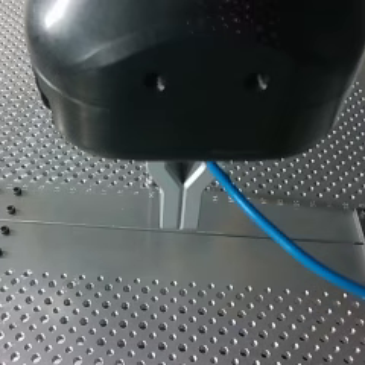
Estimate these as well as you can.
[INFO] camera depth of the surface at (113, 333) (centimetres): 45.6
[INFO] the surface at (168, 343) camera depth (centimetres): 45.1
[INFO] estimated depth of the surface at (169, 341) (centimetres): 45.3
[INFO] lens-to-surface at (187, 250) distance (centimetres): 52.6
